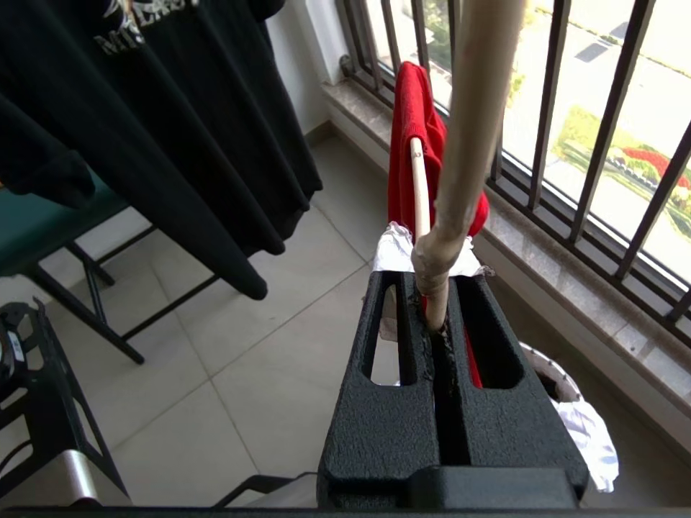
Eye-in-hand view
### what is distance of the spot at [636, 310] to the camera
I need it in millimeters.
Roughly 958 mm.

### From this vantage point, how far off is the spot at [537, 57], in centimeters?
Roughly 86 cm.

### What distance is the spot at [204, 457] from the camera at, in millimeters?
Roughly 1324 mm.

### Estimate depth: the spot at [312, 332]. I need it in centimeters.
Roughly 145 cm.

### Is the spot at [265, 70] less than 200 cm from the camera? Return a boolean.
True

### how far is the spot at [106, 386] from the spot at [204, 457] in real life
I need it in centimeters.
Roughly 45 cm.

